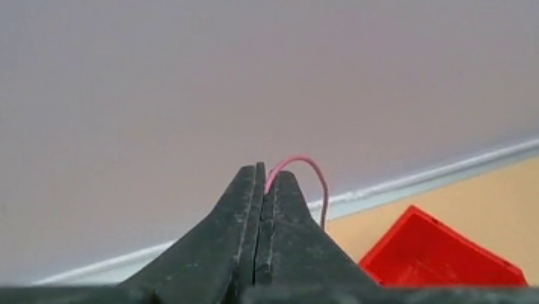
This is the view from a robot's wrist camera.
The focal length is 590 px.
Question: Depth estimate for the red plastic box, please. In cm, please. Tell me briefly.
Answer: It's 71.5 cm away.

